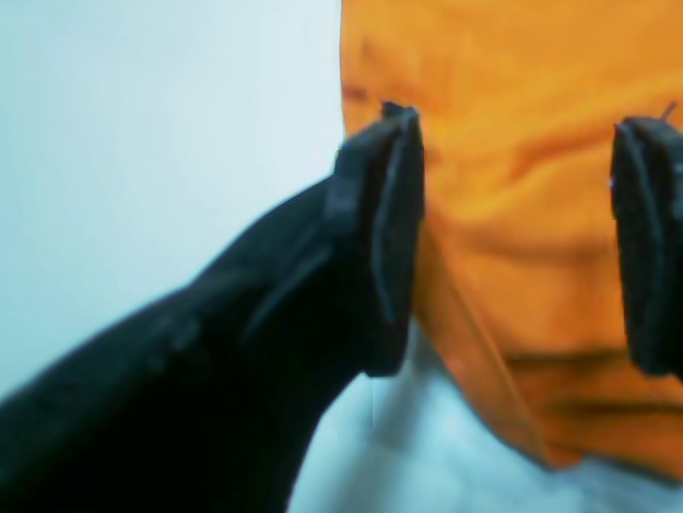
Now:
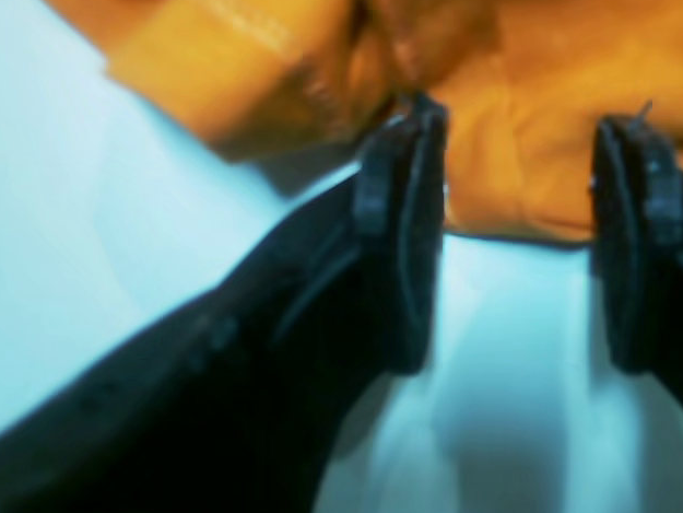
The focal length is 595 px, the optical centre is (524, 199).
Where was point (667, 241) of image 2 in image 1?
on the gripper
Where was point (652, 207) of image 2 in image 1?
on the gripper
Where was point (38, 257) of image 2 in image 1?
out of view
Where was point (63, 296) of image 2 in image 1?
out of view
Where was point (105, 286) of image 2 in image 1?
out of view
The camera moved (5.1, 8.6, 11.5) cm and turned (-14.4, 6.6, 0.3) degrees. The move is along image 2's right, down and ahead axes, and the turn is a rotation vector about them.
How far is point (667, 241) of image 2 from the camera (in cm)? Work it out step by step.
Match in image 1: it moves with the camera, so can't triangulate
Depth by eye ≈ 7.9 cm
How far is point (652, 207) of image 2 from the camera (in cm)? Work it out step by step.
Match in image 1: it moves with the camera, so can't triangulate
Depth by eye ≈ 8.1 cm
